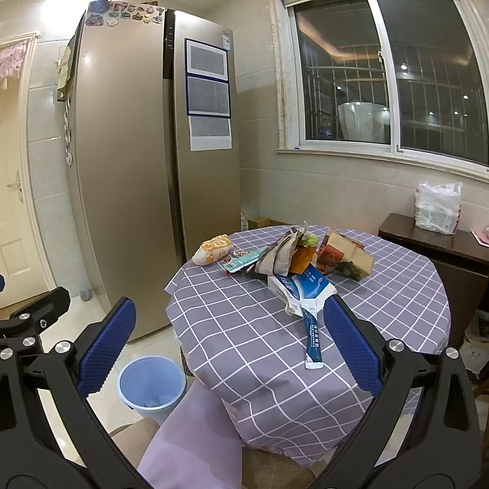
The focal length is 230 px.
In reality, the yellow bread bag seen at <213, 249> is 51 millimetres wide.
